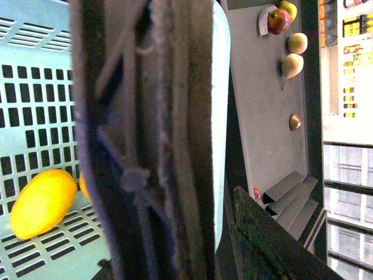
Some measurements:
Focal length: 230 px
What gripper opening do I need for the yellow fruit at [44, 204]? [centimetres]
6.0 centimetres, roughly.
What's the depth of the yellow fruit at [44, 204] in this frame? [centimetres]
Around 27.2 centimetres.
